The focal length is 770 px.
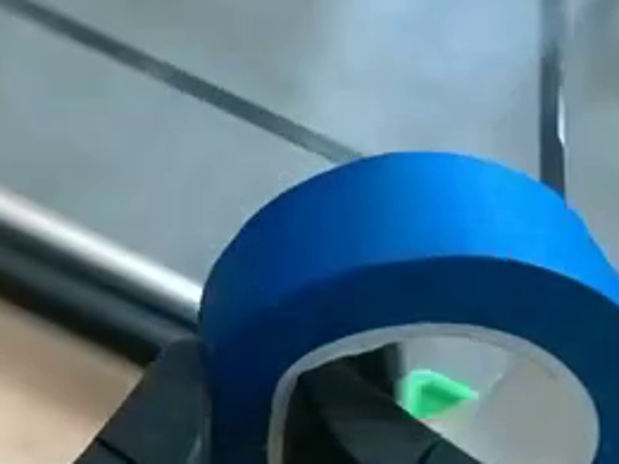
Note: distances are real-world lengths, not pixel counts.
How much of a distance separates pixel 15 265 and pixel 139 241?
1195 millimetres

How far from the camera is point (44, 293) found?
0.784 feet

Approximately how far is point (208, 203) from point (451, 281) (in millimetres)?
1483

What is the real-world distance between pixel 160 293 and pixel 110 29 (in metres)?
1.68

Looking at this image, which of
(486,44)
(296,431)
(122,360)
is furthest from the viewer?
(486,44)

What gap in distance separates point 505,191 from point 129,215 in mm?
1393

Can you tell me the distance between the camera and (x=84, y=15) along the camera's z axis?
1791mm

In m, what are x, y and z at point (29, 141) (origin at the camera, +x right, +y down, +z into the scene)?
(-0.548, -0.178, 1.454)

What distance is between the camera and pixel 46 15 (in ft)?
5.67

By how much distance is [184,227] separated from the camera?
1484mm

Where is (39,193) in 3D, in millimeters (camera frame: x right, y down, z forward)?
(-502, -71, 1381)

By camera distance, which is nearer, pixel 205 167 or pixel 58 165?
pixel 58 165

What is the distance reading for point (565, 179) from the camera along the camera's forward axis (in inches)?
85.39

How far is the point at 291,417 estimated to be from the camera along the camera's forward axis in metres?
0.09

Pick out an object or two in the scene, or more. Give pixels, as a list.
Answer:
- blue tape roll [432, 346]

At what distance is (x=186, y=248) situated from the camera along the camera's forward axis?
1.45 meters

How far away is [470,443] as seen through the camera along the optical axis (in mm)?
123

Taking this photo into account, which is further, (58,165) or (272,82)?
(272,82)
